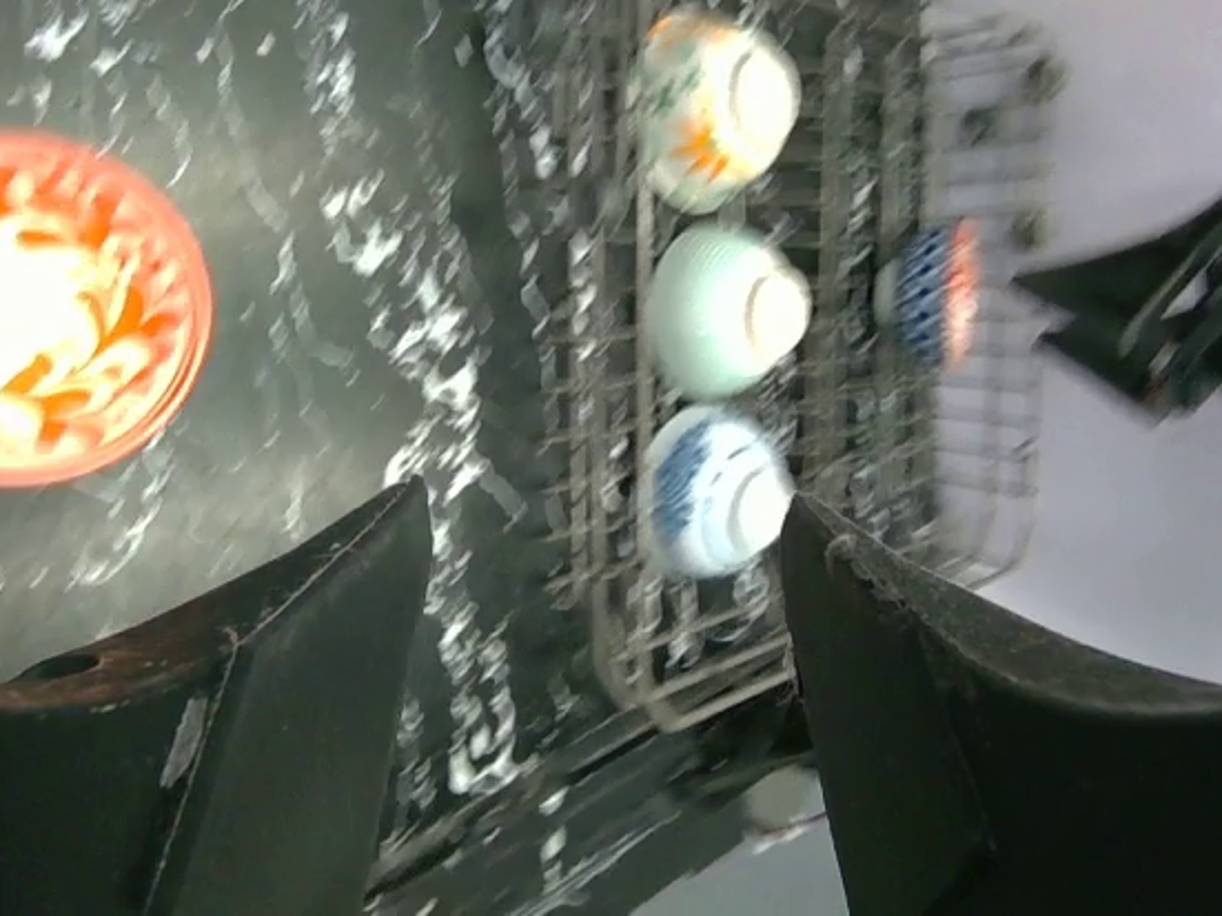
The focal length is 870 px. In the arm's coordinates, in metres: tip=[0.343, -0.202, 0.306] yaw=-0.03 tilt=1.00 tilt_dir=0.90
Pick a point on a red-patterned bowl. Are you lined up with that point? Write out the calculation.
Red-patterned bowl: pixel (63, 278)
Where the gripper would land, going straight down: (179, 382)
Gap right in the picture ~ -0.028 m
Gap up in the picture ~ 0.039 m
Picture right, in the arm's axes = (cos(yaw), sin(yaw)) = (cos(-0.03), sin(-0.03)) = (1.000, -0.030)
Picture up, in the arm's axes = (-sin(yaw), cos(yaw)) = (0.030, 1.000)
Move = gap right * picture right + gap up * picture up = -0.028 * (1.000, -0.030) + 0.039 * (0.030, 1.000) = (-0.027, 0.040) m
Goal = tip + move = (0.343, -0.202) + (-0.027, 0.040) = (0.316, -0.162) m
Distance to move = sqrt((-0.027)**2 + 0.040**2) = 0.048 m
Lined up (within 0.02 m)? 0.048 >= 0.02, so no
